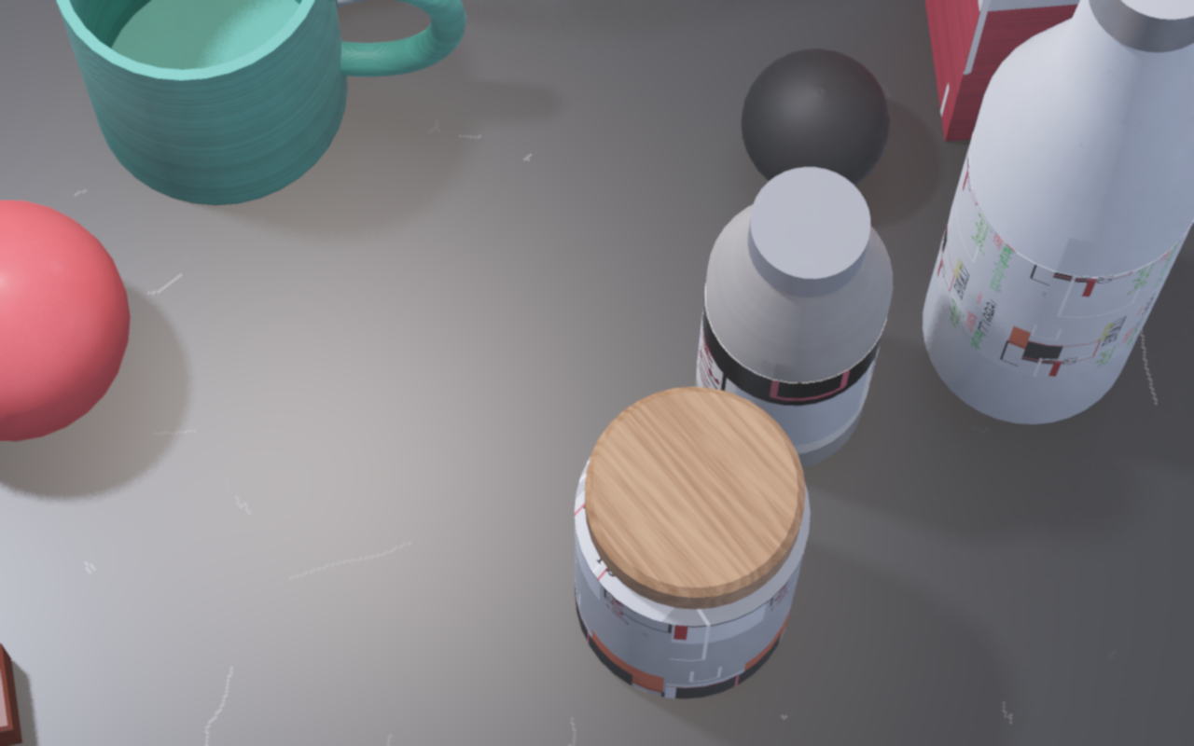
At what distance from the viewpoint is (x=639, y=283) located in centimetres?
92.0

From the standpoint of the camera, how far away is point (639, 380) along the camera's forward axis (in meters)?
0.91

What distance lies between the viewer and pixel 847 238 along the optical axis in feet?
2.59

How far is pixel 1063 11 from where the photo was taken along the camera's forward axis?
2.816ft

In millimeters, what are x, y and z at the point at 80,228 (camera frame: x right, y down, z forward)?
(-142, -40, 874)

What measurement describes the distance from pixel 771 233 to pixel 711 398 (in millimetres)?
45

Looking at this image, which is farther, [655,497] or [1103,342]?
[1103,342]

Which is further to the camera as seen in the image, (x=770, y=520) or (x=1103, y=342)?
(x=1103, y=342)

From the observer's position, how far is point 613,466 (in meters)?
0.79

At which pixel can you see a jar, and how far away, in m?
[688,542], 0.787 m

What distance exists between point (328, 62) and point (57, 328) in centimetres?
11.1

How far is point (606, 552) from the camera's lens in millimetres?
788

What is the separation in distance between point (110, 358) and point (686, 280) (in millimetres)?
169

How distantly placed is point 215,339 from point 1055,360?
0.24 m

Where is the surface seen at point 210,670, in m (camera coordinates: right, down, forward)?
(-0.107, 0.082, 0.880)

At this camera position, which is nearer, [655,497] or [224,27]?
[655,497]

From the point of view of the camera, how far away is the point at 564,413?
2.973 feet

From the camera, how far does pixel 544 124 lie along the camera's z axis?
937 millimetres
